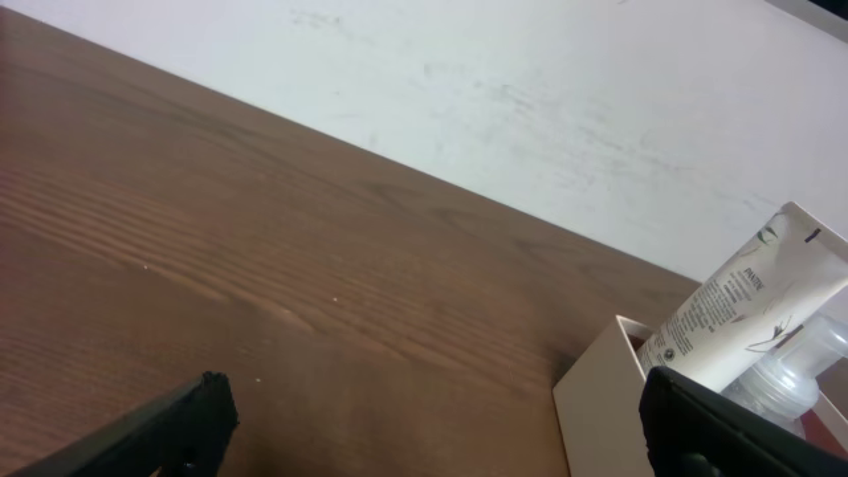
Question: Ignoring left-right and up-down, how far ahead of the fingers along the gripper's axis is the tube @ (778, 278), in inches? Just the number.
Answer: 5

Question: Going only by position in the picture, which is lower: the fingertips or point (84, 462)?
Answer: point (84, 462)

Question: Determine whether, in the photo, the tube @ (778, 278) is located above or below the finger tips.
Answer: above

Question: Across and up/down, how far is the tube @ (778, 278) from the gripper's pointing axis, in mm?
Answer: 187 to the right, 46 down

